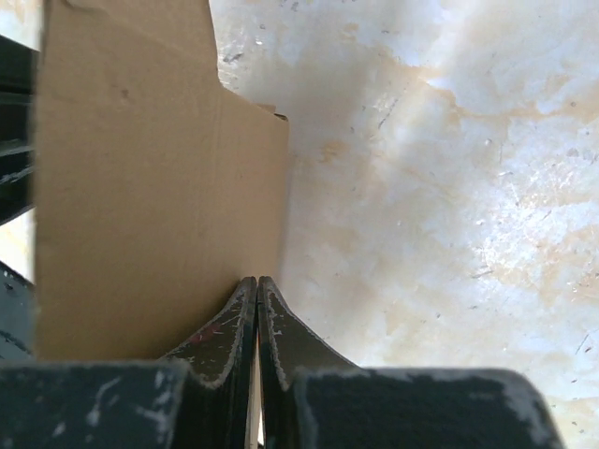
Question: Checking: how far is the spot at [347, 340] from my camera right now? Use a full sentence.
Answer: The spot at [347, 340] lies at roughly 24.3 cm from the camera.

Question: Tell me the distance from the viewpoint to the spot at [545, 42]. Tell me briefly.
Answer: The spot at [545, 42] sits 17.7 cm from the camera.

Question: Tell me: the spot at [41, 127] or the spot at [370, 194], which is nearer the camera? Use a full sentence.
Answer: Of the spot at [41, 127] and the spot at [370, 194], nearest the camera position is the spot at [41, 127].

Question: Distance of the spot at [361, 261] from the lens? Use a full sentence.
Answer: Judging by eye, the spot at [361, 261] is 22.7 cm from the camera.

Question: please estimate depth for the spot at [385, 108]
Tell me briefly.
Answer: The spot at [385, 108] is at a depth of 20.2 cm.

